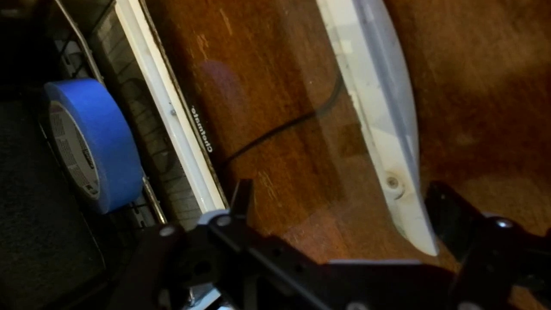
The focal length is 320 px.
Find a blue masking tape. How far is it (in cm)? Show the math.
Location: (91, 130)
Endpoints: (69, 80), (120, 206)
Size in pixels = sqrt((120 - 69)^2 + (206 - 80)^2) = 136 px
True size ≈ 9.7 cm
Depth = focal length * true size / size in pixels = 320 * 9.7 / 136 = 22.8 cm
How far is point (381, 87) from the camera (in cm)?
13.9
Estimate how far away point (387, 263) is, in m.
0.096
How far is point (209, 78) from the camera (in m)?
0.259
